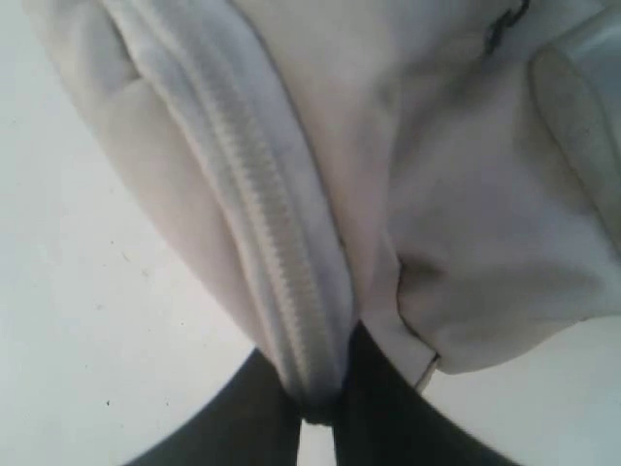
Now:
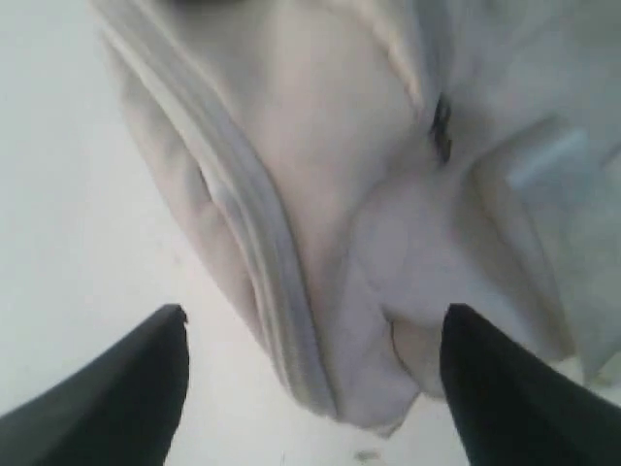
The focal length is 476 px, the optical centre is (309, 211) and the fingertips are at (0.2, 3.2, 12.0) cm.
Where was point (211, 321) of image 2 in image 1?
[183, 325]
